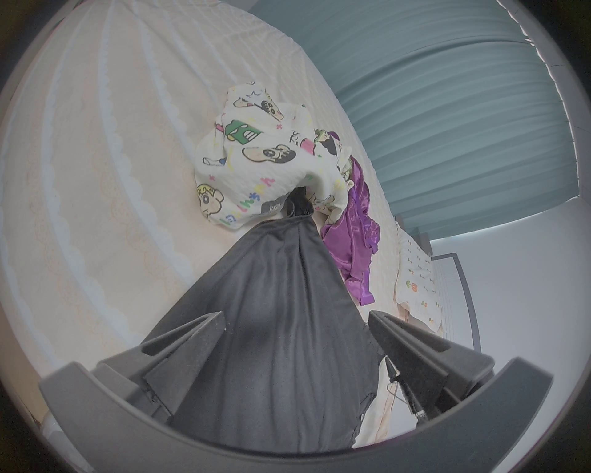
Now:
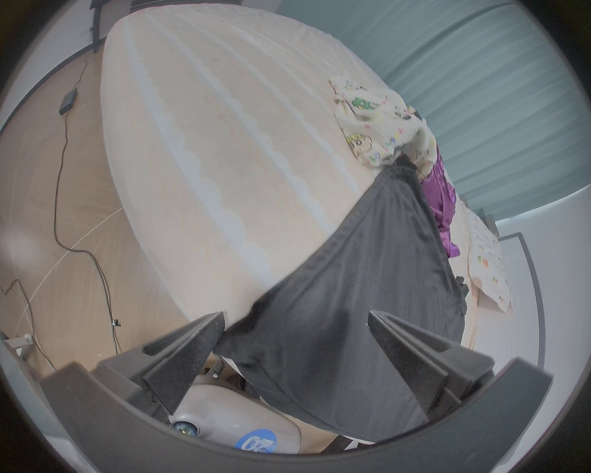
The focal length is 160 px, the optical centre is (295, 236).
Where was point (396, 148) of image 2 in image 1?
[266, 204]
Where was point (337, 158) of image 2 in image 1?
[163, 231]
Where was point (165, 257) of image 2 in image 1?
out of view
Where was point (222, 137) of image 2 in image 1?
out of view
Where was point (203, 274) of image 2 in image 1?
out of view
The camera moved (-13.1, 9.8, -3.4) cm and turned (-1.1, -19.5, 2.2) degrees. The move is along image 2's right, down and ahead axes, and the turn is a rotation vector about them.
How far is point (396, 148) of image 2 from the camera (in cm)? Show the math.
Same point in image 1: (266, 204)
Lens distortion: too large to triangulate
Depth by eye ~ 19.8 cm
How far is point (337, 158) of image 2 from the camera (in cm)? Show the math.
Same point in image 1: (163, 231)
Lens distortion: too large to triangulate
Depth by eye ~ 19.3 cm
